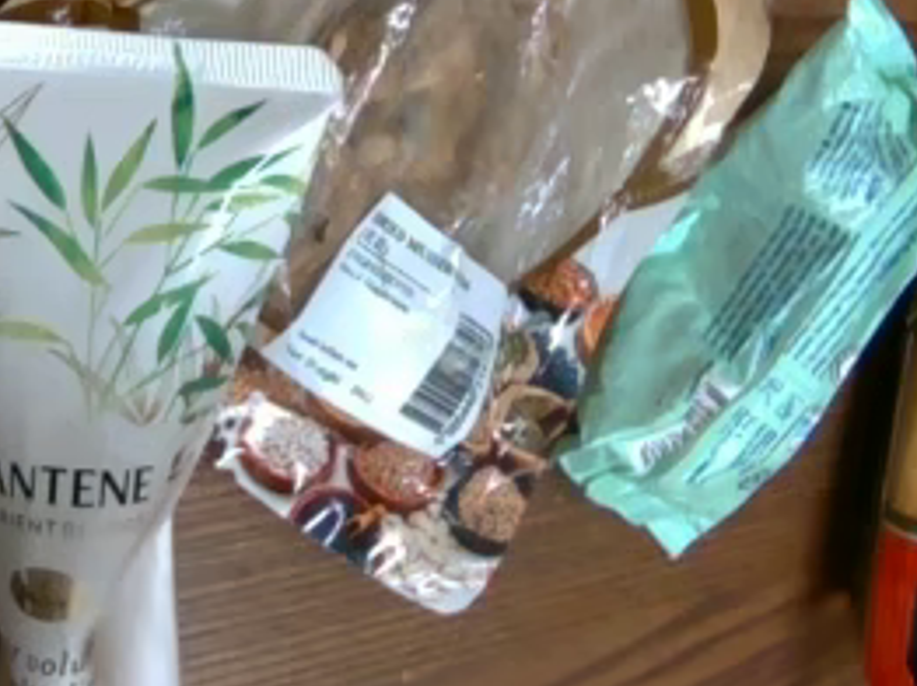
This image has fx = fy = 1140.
What's the biggest dimension of the green packet?
A. 588 mm
B. 271 mm
C. 1276 mm
D. 125 mm
D
In terms of distance to the camera, which is greater: the tube at (92, 155) or the green packet?
A. the tube
B. the green packet
B
